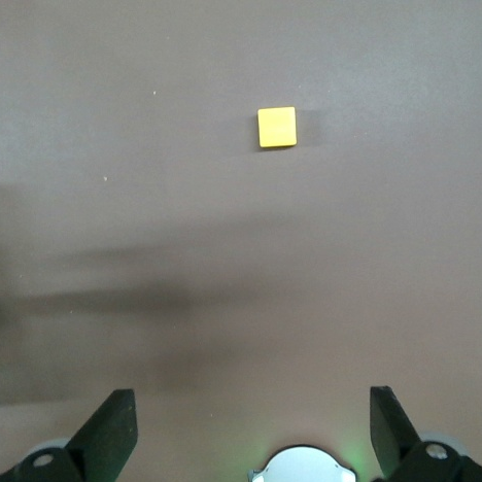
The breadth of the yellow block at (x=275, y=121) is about 5.0 centimeters.
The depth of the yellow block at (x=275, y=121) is 54.6 centimeters.
